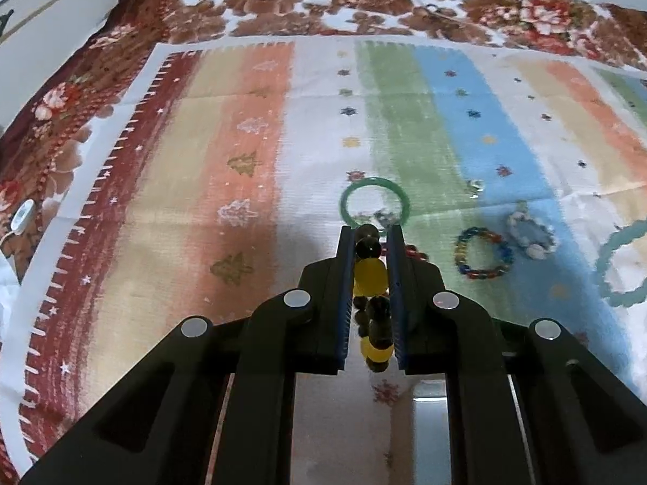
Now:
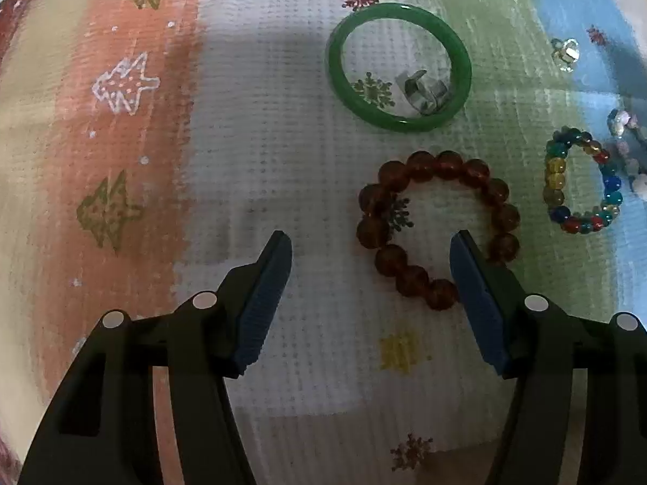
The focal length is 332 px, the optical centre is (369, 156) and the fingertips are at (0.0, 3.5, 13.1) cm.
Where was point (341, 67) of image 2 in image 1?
[346, 210]
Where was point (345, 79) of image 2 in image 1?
[349, 215]
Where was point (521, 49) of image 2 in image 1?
[443, 191]
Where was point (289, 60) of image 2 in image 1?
[322, 207]
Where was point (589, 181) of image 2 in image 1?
[486, 253]
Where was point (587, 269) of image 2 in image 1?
[488, 297]
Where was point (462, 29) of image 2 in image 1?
[409, 186]
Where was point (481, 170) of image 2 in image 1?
[413, 250]
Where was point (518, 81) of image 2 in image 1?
[440, 208]
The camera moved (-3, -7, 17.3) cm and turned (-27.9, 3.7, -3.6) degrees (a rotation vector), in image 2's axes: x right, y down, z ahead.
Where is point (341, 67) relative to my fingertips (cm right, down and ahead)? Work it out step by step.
Same point in image 1: (346, 210)
Lens distortion: too large to triangulate
Estimated depth ≈ 15.7 cm
Right of the camera = (x - centre x) × depth / focal length = (341 - 369) × 15.7 / 332 = -1.3 cm
Down from the camera = (y - centre y) × depth / focal length = (67 - 156) × 15.7 / 332 = -4.2 cm
Offset = (right, down, depth) - fingertips = (-1.3, -4.2, 15.7) - (0.0, 3.5, 13.1) = (-1.3, -7.7, 2.6) cm
Between the fingers? no
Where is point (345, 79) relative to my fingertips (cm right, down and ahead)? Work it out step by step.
Same point in image 1: (349, 215)
Lens distortion: too large to triangulate
Estimated depth ≈ 15.5 cm
Right of the camera = (x - centre x) × depth / focal length = (345 - 369) × 15.5 / 332 = -1.1 cm
Down from the camera = (y - centre y) × depth / focal length = (79 - 156) × 15.5 / 332 = -3.6 cm
Offset = (right, down, depth) - fingertips = (-1.1, -3.6, 15.5) - (0.0, 3.5, 13.1) = (-1.1, -7.1, 2.4) cm
Between the fingers? no
